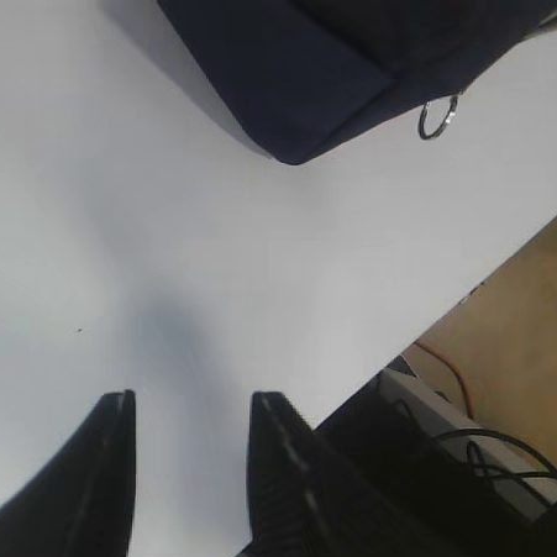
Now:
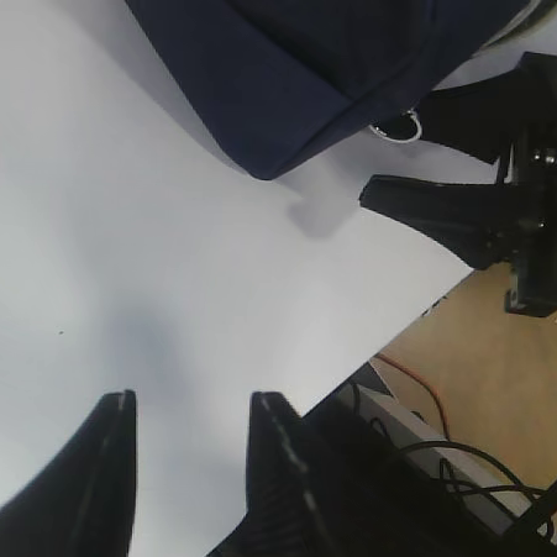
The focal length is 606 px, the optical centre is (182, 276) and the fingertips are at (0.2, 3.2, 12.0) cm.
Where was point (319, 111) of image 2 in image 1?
[356, 91]
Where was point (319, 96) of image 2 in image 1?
[359, 80]
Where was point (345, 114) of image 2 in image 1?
[385, 94]
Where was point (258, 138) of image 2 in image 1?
[288, 125]
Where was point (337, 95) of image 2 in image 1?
[378, 74]
